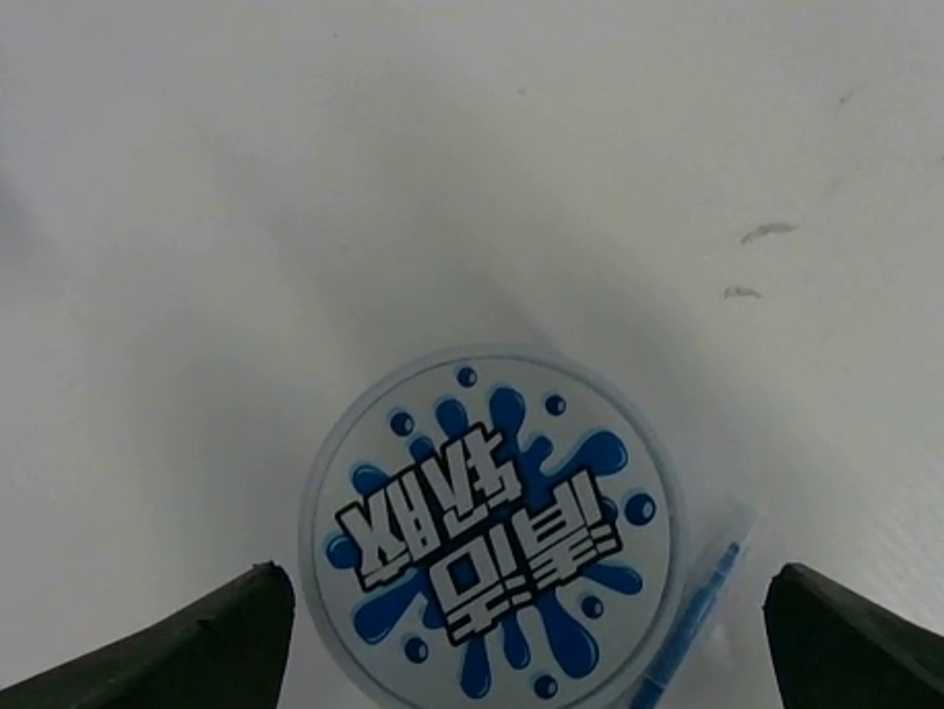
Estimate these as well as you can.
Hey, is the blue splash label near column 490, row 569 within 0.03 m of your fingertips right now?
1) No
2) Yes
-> 2) Yes
